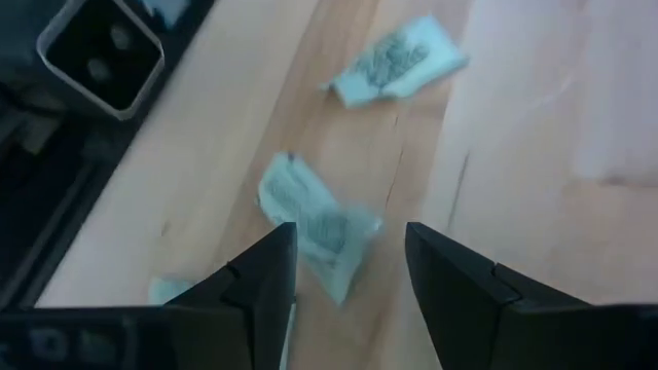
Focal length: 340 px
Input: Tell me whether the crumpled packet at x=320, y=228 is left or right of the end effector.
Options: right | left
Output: left
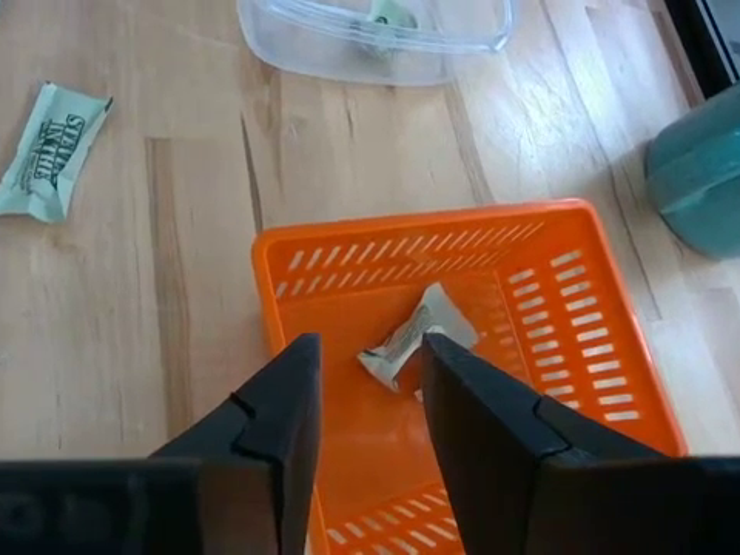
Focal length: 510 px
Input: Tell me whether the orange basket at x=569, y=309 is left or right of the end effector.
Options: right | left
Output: right
